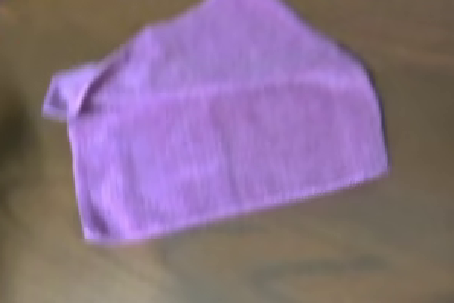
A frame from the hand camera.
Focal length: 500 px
Prompt: Guess how far the purple cloth is from the lens.
Response: About 48.6 centimeters.

Prompt: will need to grip the purple cloth, how wide is it
Response: 29.7 centimeters, roughly.

